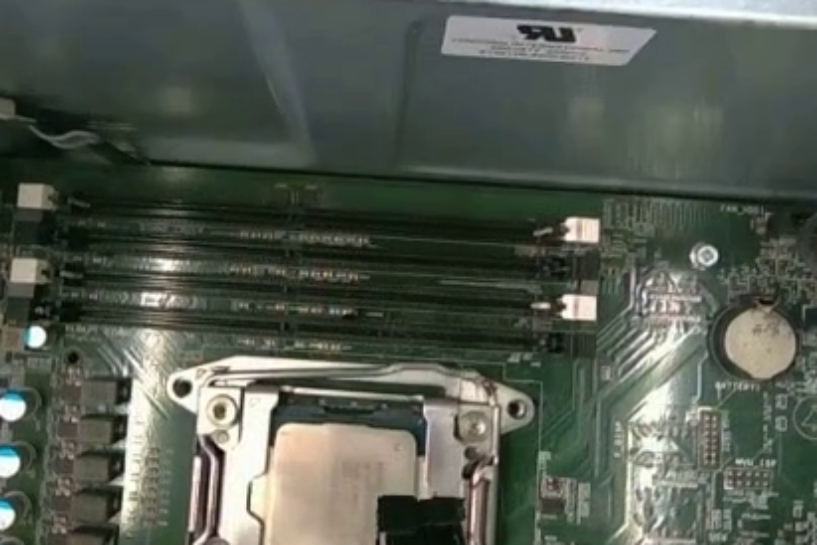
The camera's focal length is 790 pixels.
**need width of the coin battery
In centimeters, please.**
2.4

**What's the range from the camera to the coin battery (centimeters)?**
21.8

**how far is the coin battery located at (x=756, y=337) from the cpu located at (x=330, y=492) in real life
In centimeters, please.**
12.5

